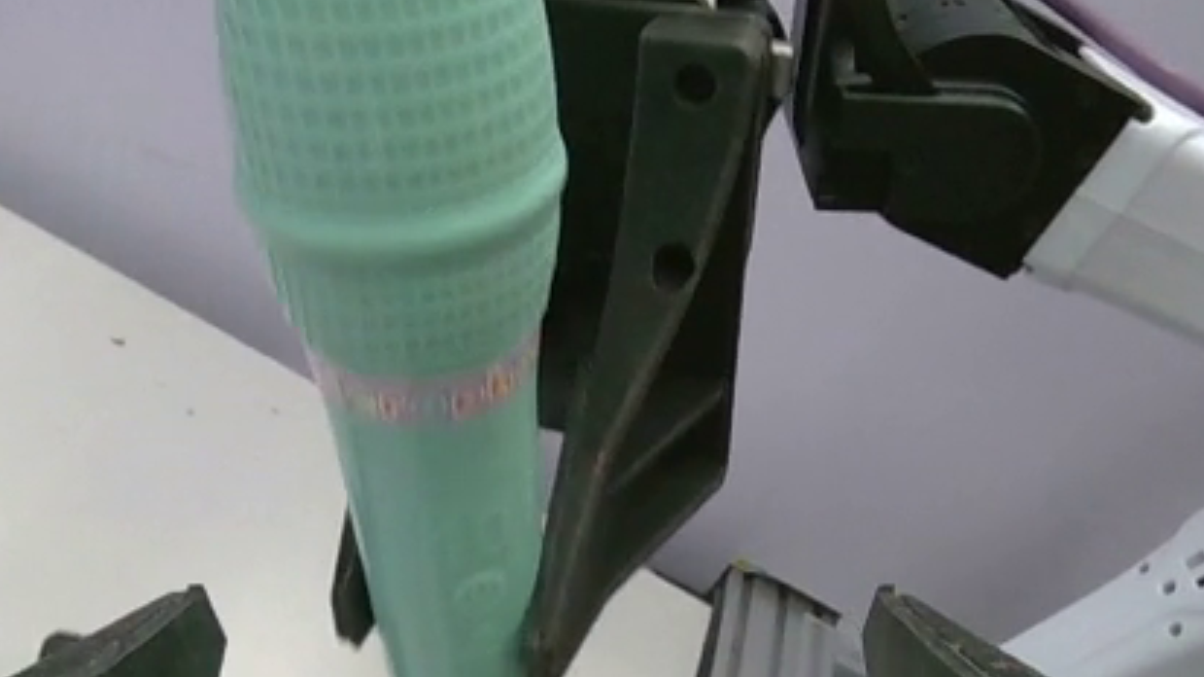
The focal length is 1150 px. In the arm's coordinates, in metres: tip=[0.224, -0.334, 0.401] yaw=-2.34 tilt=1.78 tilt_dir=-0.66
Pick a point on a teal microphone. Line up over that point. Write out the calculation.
Teal microphone: at (383, 21)
Where the gripper would land: below the picture
Error right in the picture ≈ -0.045 m
Error up in the picture ≈ 0.026 m
Picture right, in the arm's axes = (cos(yaw), sin(yaw)) = (cos(-2.34), sin(-2.34)) = (-0.696, -0.718)
Picture up, in the arm's axes = (-sin(yaw), cos(yaw)) = (0.718, -0.696)
Move = error right · picture right + error up · picture up = -0.045 · (-0.696, -0.718) + 0.026 · (0.718, -0.696) = (0.050, 0.014) m
Target = tip + move = (0.224, -0.334) + (0.050, 0.014) = (0.274, -0.320) m
Length of the move = √(0.050² + 0.014²) = 0.052 m
Already lined up (within 0.02 m)? 0.052 ≥ 0.02, so no
